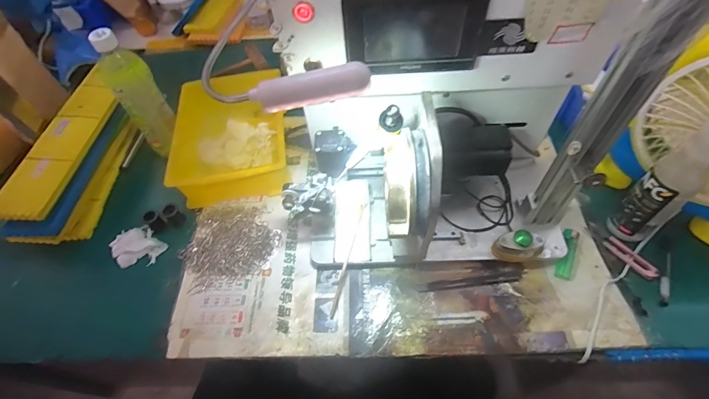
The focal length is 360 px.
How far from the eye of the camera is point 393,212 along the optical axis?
0.38 meters

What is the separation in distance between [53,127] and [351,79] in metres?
0.56

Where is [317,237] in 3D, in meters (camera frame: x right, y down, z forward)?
(-0.053, 0.053, 0.514)

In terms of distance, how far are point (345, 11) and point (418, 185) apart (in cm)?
18.1

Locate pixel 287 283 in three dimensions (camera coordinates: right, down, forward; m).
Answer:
(-0.093, 0.117, 0.504)

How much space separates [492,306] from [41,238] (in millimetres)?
626

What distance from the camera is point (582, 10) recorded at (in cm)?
34.2

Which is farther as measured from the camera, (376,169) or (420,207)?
(376,169)

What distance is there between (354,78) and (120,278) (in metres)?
0.47

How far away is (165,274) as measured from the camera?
522 millimetres

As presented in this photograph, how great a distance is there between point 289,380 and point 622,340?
447 millimetres

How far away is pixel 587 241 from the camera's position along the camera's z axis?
506mm

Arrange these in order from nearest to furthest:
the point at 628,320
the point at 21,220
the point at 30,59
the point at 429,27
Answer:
1. the point at 429,27
2. the point at 628,320
3. the point at 21,220
4. the point at 30,59

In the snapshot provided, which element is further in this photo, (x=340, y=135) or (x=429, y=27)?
(x=340, y=135)

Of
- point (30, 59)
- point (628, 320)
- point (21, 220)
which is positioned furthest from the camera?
point (30, 59)

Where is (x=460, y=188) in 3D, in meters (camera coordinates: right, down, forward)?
(0.159, -0.017, 0.547)

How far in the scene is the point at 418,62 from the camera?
1.277 ft

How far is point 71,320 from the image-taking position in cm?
49.5

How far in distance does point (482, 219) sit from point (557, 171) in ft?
0.43

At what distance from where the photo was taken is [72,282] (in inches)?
20.55

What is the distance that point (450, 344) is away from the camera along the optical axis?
0.45 metres

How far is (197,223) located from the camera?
56.4cm
